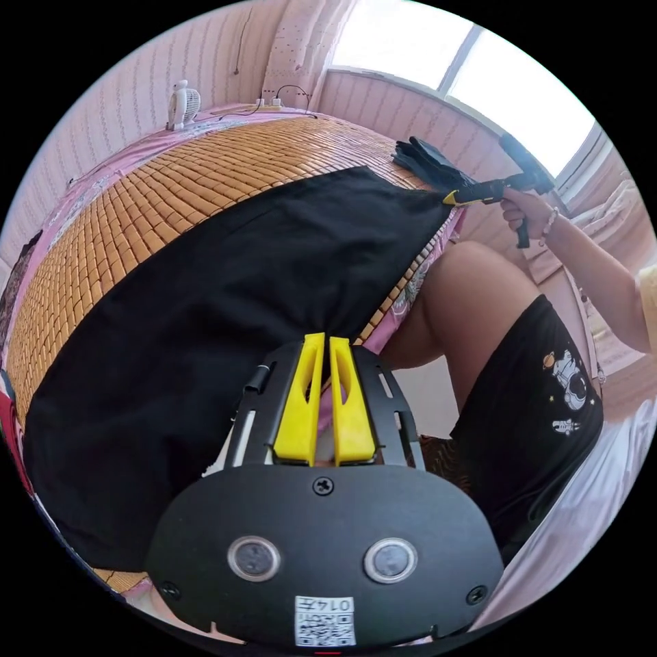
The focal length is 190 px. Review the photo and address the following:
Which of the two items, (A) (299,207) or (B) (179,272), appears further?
(A) (299,207)

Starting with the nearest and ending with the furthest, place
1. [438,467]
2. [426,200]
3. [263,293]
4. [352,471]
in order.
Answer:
[352,471]
[263,293]
[438,467]
[426,200]

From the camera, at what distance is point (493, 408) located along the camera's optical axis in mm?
171

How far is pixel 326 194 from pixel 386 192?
16.6cm

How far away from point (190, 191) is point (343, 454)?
0.52m

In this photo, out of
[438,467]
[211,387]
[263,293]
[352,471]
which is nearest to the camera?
[352,471]

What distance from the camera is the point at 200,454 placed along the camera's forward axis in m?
0.14

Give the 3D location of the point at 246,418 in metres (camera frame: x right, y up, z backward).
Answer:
(-0.033, -0.033, -0.069)

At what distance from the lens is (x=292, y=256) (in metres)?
0.24

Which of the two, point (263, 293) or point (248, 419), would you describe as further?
point (263, 293)

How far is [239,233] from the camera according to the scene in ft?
0.79

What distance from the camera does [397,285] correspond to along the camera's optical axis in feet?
0.91

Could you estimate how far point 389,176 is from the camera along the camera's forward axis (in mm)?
440

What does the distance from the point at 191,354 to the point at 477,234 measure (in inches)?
80.44

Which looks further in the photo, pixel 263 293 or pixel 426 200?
pixel 426 200

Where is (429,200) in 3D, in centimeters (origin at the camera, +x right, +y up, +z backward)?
(26.4, 35.6, -40.0)

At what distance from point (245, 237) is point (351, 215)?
18.9cm

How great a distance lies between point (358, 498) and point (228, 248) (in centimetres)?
28.8

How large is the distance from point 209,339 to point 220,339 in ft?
0.04

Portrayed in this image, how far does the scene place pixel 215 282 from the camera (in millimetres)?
206

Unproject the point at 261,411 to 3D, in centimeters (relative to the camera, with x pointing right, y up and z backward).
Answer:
(-2.8, -3.1, -7.2)

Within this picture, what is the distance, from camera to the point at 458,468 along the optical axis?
0.796 feet

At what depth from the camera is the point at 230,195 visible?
0.28 meters
